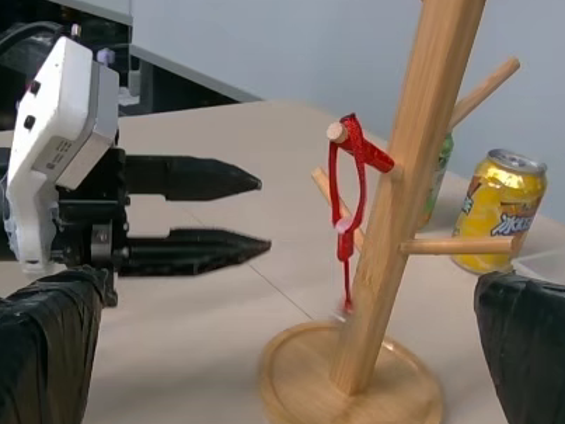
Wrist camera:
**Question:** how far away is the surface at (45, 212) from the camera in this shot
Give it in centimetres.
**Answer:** About 22.8 cm

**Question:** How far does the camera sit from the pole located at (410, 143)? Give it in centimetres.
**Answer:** About 27.7 cm

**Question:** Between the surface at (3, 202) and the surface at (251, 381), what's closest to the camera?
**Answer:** The surface at (3, 202)

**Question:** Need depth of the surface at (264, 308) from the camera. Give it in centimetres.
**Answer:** About 43.9 cm

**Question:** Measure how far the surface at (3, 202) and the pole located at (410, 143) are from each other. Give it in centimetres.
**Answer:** About 19.3 cm

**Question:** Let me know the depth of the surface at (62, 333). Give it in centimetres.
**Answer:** About 7.6 cm

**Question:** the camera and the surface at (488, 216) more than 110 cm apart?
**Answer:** No

